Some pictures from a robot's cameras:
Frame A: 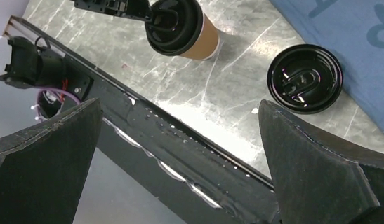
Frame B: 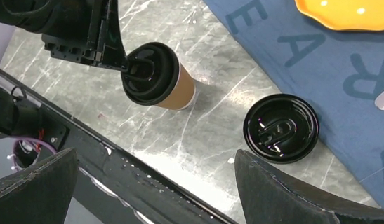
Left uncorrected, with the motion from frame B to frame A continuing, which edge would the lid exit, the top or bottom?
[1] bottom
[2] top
[2]
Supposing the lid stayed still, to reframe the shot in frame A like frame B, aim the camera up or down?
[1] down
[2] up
[2]
